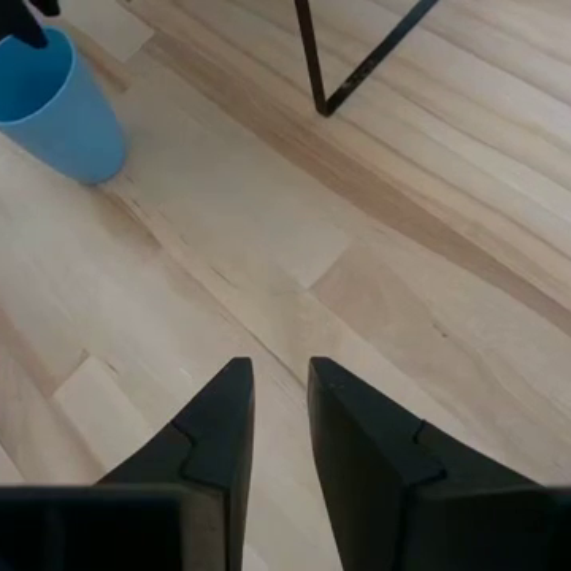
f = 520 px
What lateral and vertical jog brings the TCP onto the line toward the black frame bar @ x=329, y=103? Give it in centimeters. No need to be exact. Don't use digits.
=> Right by six centimetres / up by five centimetres.
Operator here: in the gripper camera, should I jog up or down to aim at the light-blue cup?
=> Up.
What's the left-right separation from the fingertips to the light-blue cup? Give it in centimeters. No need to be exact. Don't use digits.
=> Left by eighteen centimetres.
